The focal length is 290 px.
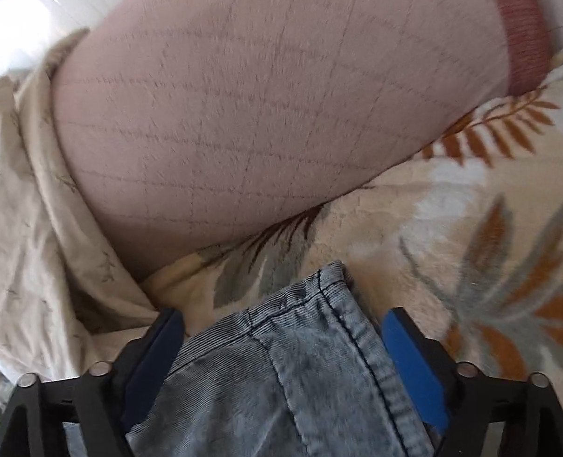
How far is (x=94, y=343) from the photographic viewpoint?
0.164m

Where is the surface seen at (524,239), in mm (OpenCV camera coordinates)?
(140, 6, 122)

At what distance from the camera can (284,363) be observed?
15.1 centimetres

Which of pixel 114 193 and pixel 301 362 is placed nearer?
pixel 301 362

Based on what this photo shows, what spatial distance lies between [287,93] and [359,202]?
88 mm

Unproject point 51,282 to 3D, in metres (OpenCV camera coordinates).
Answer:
(-0.168, 0.039, 0.158)

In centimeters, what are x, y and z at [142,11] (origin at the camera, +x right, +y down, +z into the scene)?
(-9.6, -15.0, 13.9)

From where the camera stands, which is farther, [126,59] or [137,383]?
[126,59]

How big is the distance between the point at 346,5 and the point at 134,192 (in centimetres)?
18.5

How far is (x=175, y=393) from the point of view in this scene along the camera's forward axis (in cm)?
15.7

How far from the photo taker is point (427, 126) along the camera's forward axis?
0.564 feet

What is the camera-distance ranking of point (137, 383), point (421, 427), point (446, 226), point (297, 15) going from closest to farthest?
point (137, 383)
point (421, 427)
point (297, 15)
point (446, 226)

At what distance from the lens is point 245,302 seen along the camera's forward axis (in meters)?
0.196

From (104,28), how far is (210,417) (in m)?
0.287

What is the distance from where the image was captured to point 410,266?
0.155 meters

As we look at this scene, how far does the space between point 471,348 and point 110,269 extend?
0.809ft

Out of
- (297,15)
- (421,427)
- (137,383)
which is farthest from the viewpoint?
(297,15)

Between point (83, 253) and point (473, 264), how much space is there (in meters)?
0.261

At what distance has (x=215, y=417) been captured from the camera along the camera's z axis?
0.145 m

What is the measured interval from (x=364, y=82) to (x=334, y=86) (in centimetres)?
1.9

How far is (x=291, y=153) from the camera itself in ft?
0.588

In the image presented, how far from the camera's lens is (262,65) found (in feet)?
0.483

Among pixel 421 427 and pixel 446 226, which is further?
pixel 446 226
